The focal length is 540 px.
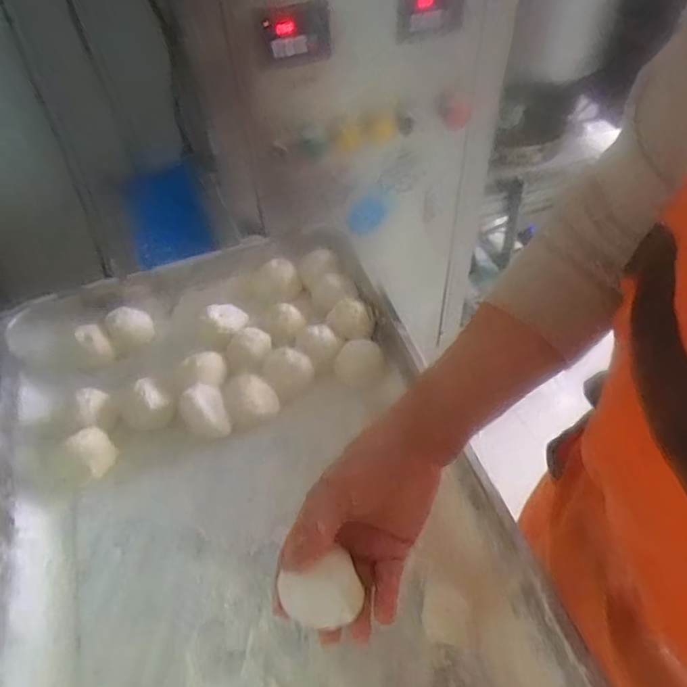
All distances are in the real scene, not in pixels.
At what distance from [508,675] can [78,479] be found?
378 mm

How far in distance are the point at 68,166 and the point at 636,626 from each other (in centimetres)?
151.8

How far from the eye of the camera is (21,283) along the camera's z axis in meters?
1.715

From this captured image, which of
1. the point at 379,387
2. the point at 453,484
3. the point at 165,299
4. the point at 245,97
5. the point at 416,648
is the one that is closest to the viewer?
the point at 416,648

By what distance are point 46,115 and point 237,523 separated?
49.53 inches

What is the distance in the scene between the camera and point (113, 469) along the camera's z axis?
48.2 centimetres

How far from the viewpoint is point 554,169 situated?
50.72 inches

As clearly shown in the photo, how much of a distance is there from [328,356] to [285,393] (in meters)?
0.055

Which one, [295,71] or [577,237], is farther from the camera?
[295,71]

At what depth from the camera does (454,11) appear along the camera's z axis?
0.754 meters

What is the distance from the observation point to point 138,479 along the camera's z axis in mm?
480

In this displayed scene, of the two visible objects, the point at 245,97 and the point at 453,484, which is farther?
the point at 245,97

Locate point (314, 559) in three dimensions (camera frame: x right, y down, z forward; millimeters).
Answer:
(-17, 131, 327)

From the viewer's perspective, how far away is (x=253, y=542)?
44.5 cm

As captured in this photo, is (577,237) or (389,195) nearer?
(577,237)

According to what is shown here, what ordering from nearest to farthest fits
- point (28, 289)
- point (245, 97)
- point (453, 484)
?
point (453, 484), point (245, 97), point (28, 289)

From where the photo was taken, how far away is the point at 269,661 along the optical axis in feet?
1.271

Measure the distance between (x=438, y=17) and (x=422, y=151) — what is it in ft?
0.704

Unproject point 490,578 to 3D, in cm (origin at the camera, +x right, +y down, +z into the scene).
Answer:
(11.0, 17.6, 40.4)

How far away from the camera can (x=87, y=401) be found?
498 mm

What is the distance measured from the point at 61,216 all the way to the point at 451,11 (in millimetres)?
1268

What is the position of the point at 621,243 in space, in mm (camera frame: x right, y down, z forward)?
(163, -59, 317)

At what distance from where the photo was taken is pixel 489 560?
1.347ft
